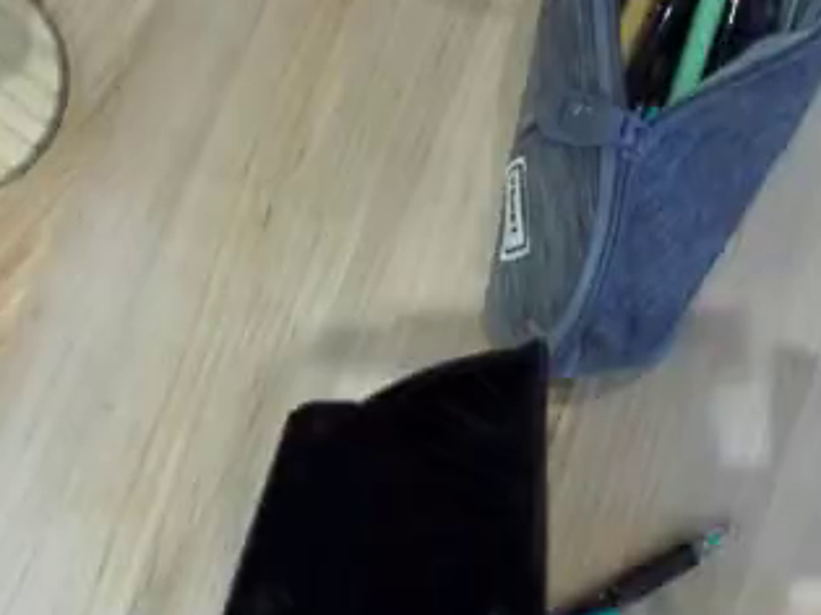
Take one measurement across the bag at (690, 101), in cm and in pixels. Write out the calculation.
True size ≈ 10.8 cm
Opposite edges: (531, 69), (801, 124)
Size in pixels = √((801 - 531)² + (124 - 69)²) = 276 px
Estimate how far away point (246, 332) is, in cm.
39.6
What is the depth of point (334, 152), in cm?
40.4
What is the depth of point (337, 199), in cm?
40.2
